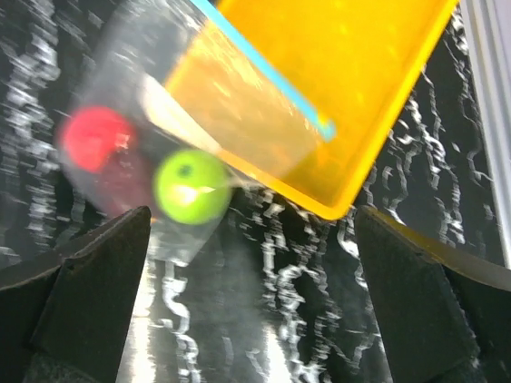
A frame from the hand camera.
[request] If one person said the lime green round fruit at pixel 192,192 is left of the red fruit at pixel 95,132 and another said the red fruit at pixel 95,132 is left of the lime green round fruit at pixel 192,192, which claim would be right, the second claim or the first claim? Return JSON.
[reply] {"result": "the second claim"}
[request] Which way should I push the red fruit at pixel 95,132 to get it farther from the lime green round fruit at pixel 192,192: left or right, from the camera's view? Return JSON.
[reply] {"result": "left"}
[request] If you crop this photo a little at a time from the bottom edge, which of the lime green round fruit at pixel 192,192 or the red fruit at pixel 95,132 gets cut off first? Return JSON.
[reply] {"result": "the lime green round fruit"}
